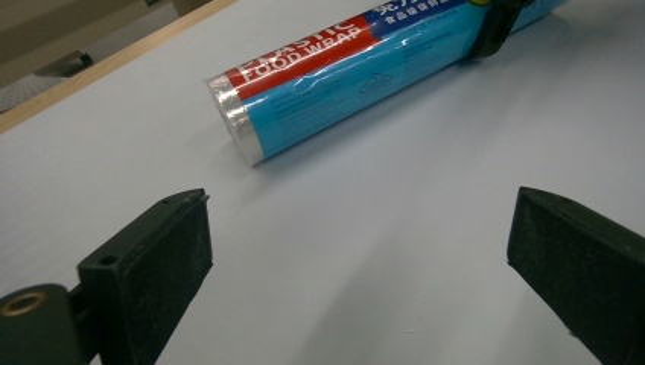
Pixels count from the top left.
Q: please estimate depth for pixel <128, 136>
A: roughly 27.2 cm
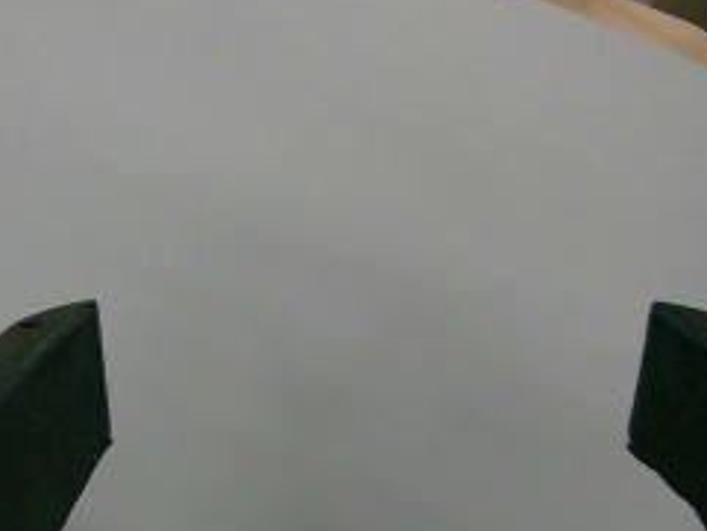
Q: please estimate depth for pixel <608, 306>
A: roughly 20.8 cm
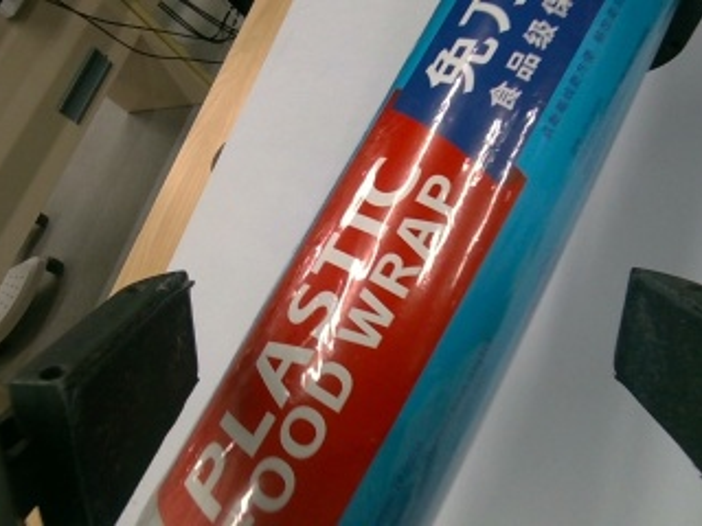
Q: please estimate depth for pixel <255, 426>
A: roughly 8.1 cm
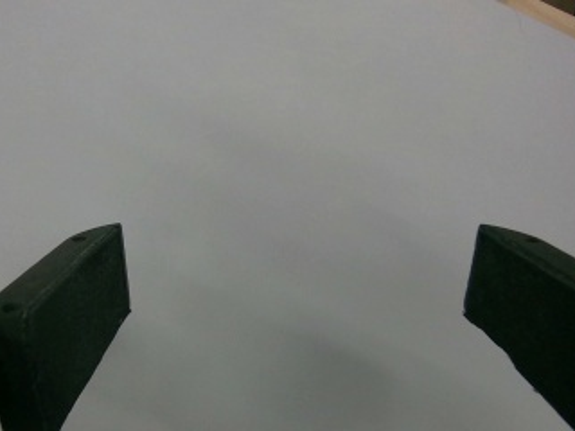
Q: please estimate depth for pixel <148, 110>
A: roughly 15.6 cm
